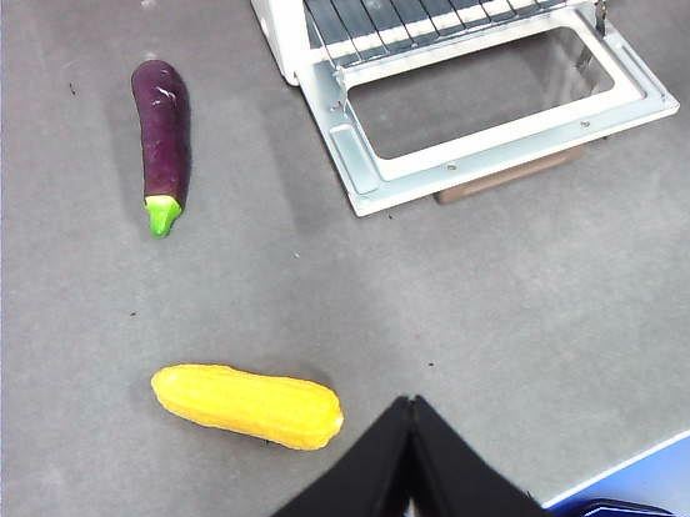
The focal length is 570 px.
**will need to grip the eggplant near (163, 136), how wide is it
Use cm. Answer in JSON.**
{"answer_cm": 4.2}

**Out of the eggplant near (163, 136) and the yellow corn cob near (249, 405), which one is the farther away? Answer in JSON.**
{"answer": "eggplant"}

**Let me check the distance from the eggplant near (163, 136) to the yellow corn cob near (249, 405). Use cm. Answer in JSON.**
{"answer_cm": 25.1}

